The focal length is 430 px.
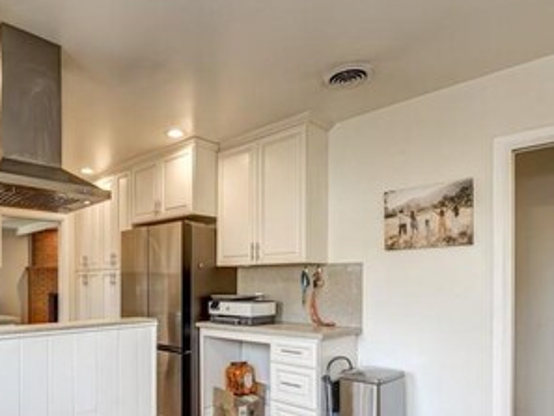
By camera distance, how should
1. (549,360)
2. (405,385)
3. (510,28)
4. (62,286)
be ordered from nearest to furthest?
(510,28) → (405,385) → (549,360) → (62,286)

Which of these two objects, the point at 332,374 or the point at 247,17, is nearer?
the point at 247,17

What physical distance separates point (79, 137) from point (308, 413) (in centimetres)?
275

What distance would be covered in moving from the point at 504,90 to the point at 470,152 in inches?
13.8

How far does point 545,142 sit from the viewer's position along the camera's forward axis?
280 centimetres

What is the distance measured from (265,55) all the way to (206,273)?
1.86 m

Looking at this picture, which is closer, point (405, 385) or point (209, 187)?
point (405, 385)

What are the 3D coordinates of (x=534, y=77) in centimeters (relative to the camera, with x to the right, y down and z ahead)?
(130, -65, 286)

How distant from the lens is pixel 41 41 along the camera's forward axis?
211 centimetres

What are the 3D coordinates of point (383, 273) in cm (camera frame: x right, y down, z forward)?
(68, 49, 321)

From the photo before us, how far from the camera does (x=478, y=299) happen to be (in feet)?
9.29

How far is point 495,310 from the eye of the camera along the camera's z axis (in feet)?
9.03

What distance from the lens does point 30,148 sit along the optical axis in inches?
77.4

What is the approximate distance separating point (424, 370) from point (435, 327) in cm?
29

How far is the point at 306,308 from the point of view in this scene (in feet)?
11.6

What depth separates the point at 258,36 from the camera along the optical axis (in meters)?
2.32

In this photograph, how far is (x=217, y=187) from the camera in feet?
12.6

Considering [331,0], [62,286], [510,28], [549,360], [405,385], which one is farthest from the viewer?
[62,286]

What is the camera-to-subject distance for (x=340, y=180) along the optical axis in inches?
138

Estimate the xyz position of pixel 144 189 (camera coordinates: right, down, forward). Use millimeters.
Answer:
(-1283, -163, 4000)

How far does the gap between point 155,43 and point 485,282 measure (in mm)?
2280

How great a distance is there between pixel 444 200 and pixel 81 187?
2199mm

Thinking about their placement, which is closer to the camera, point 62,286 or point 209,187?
point 209,187
